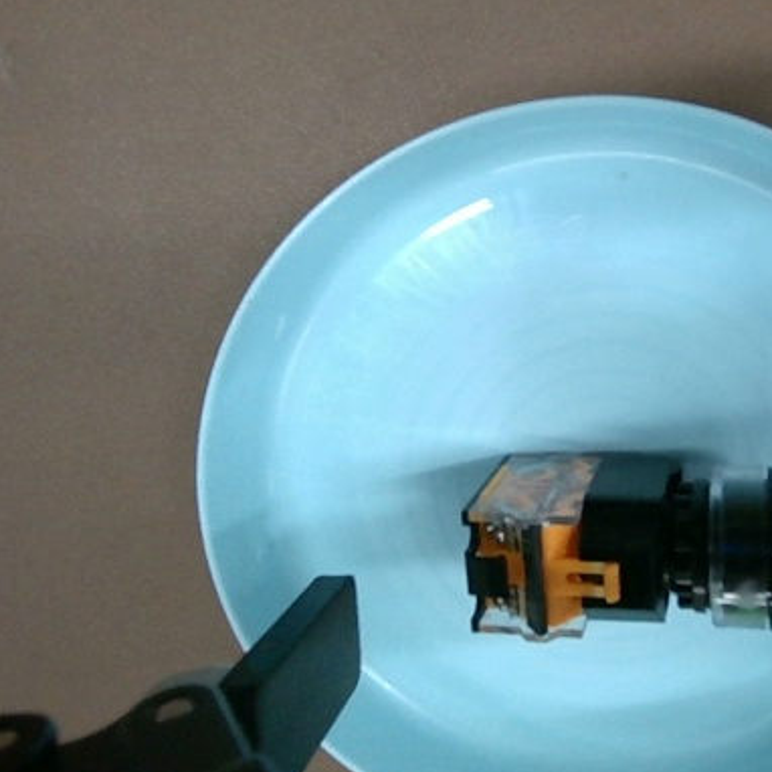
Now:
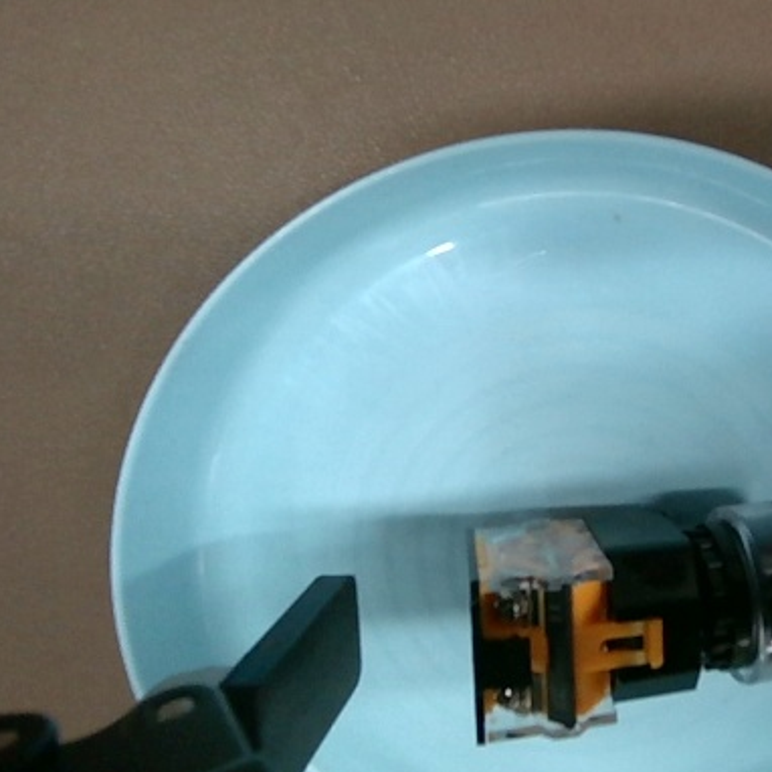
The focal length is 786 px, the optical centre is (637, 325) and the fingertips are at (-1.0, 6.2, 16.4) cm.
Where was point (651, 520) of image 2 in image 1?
[652, 467]
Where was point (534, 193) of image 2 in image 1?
[546, 156]
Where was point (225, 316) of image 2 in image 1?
[280, 281]
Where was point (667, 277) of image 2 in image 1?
[672, 229]
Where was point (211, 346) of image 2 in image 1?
[272, 306]
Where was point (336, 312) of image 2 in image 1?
[378, 272]
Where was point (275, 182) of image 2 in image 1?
[319, 159]
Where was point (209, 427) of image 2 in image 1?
[273, 378]
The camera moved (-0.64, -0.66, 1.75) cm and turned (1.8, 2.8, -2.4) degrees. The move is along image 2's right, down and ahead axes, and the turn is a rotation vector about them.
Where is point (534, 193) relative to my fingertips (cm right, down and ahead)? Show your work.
Match in image 1: (546, 156)
Lens distortion: small
Without the rotation = (546, 156) rotated by (-1.8, -2.8, 2.4) degrees = (514, 176)
Parallax in x = 514 - 534 = -20 px
Pixels from centre = 514 - 637 = -123 px
Depth = (focal length × move right - pixels from centre × move ahead) / parallax = (786 × (-0.64) - (-123) × 1.75) / (-20) = (-503.04 - (-215.25)) / (-20) = -287.79 / (-20) = 14.4 cm
Right of the camera = (x - centre x) × depth / focal length = (534 - 637) × 14.4 / 786 = -1.9 cm
Down from the camera = (y - centre y) × depth / focal length = (193 - 325) × 14.4 / 786 = -2.4 cm
Offset = (right, down, depth) - fingertips = (-1.9, -2.4, 14.4) - (-1.0, 6.2, 16.4) = (-0.9, -8.6, -2.0) cm
Would the fingertips close on that exact spot? no
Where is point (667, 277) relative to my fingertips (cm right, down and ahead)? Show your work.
Match in image 1: (672, 229)
Lens distortion: small
Without the rotation = (672, 229) rotated by (-1.8, -2.8, 2.4) degrees = (637, 255)
Parallax in x = 637 - 667 = -30 px
Pixels from centre = 637 - 637 = 0 px
Depth = (focal length × move right - pixels from centre × move ahead) / parallax = (786 × (-0.64) - 0 × 1.75) / (-30) = (-503.04 - 0) / (-30) = -503.04 / (-30) = 16.8 cm
Right of the camera = (x - centre x) × depth / focal length = (667 - 637) × 16.8 / 786 = 0.6 cm
Down from the camera = (y - centre y) × depth / focal length = (277 - 325) × 16.8 / 786 = -1.0 cm
Offset = (right, down, depth) - fingertips = (0.6, -1.0, 16.8) - (-1.0, 6.2, 16.4) = (1.6, -7.2, 0.4) cm
Would the fingertips close on that exact spot? no
